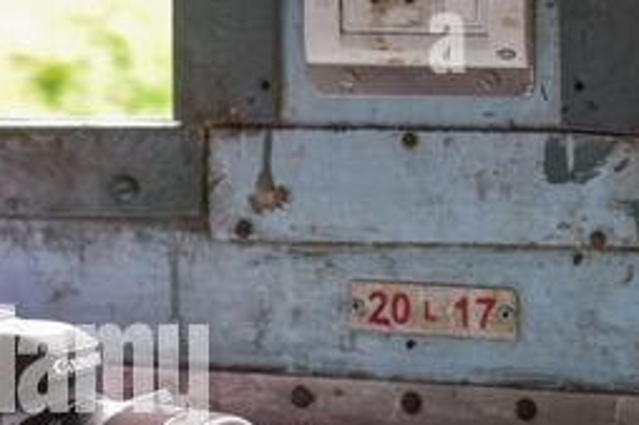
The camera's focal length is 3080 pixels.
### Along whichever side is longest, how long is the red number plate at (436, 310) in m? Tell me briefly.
Around 0.08 metres, longest side.

